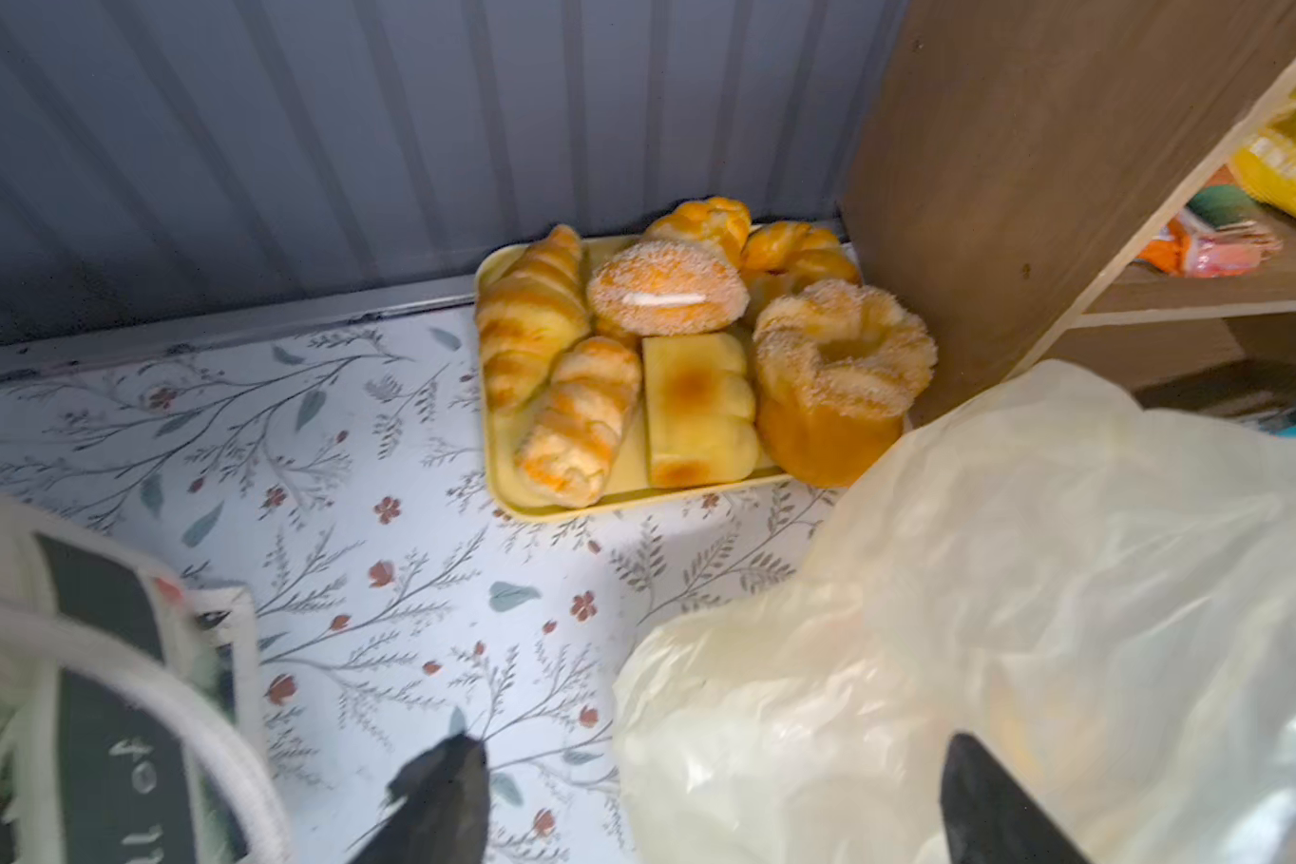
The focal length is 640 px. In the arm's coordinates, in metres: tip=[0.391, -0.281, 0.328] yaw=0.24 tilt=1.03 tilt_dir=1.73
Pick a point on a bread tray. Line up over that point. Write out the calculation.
Bread tray: at (528, 508)
Spot straight below the gripper: (635, 819)
Error right in the picture ~ -0.078 m
Error up in the picture ~ 0.163 m
Picture right, in the arm's axes = (cos(yaw), sin(yaw)) = (cos(0.24), sin(0.24)) = (0.971, 0.238)
Picture up, in the arm's axes = (-sin(yaw), cos(yaw)) = (-0.238, 0.971)
Move = error right * picture right + error up * picture up = -0.078 * (0.971, 0.238) + 0.163 * (-0.238, 0.971) = (-0.115, 0.140) m
New position = tip + move = (0.391, -0.281) + (-0.115, 0.140) = (0.276, -0.141) m
Distance to move = sqrt((-0.115)**2 + 0.140**2) = 0.181 m
Lined up before the move (within 0.02 m)? 0.181 >= 0.02, so no
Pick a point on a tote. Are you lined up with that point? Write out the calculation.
Tote: at (94, 726)
Spot straight below the gripper: (635, 819)
Error right in the picture ~ -0.204 m
Error up in the picture ~ 0.026 m
Picture right, in the arm's axes = (cos(yaw), sin(yaw)) = (cos(0.24), sin(0.24)) = (0.971, 0.238)
Picture up, in the arm's axes = (-sin(yaw), cos(yaw)) = (-0.238, 0.971)
Move = error right * picture right + error up * picture up = -0.204 * (0.971, 0.238) + 0.026 * (-0.238, 0.971) = (-0.204, -0.023) m
New position = tip + move = (0.391, -0.281) + (-0.204, -0.023) = (0.187, -0.304) m
Distance to move = sqrt((-0.204)**2 + (-0.023)**2) = 0.205 m
Lined up (within 0.02 m)? 0.205 >= 0.02, so no
